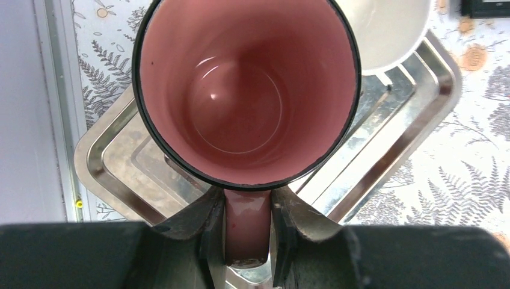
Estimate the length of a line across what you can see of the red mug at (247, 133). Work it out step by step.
True span ≈ 7.1 cm
Opposite edges: (150, 133), (344, 133)
Span in the image = 344 − 150 = 194 px
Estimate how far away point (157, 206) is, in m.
0.261
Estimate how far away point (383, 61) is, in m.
0.195
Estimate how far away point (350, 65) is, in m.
0.100
